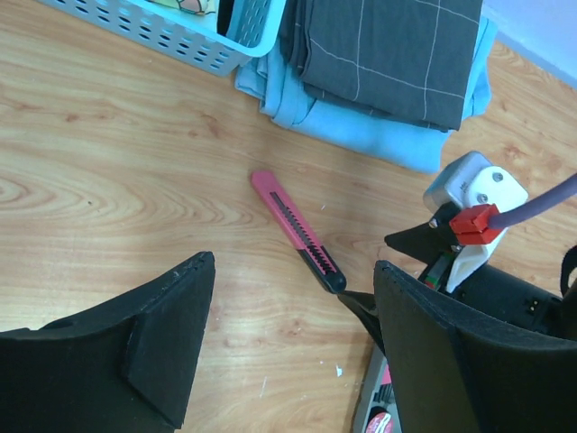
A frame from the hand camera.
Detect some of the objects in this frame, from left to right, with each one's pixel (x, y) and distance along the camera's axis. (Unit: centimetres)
1. light blue plastic basket: [253, 32], 28.7 cm
2. light blue folded towel: [283, 97], 32.5 cm
3. pink utility knife: [302, 236], 36.7 cm
4. dark gray folded cloth: [408, 60], 37.4 cm

